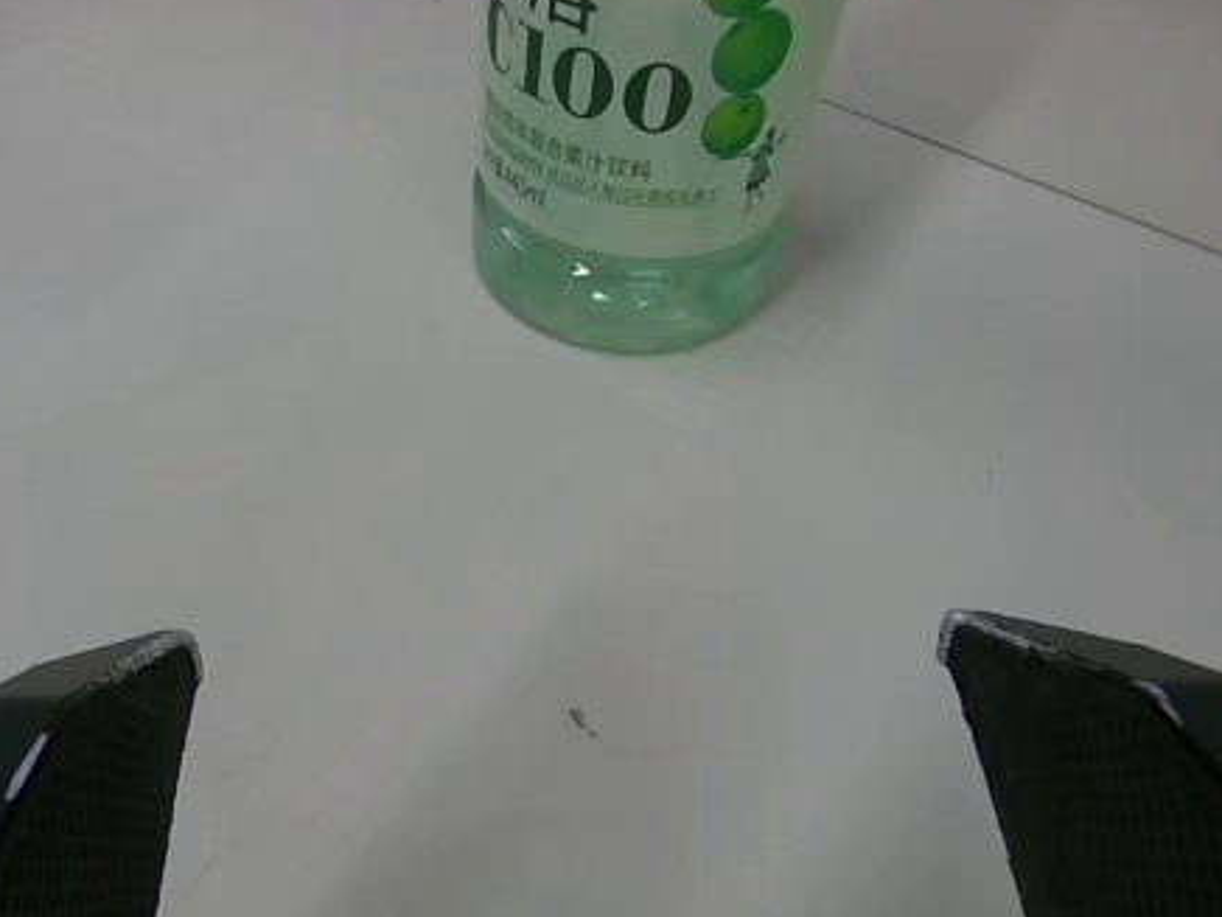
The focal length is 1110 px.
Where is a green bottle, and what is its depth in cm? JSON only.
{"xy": [657, 40], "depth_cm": 17.3}
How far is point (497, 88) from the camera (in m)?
0.194
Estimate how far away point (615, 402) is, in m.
0.204
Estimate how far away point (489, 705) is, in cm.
16.3
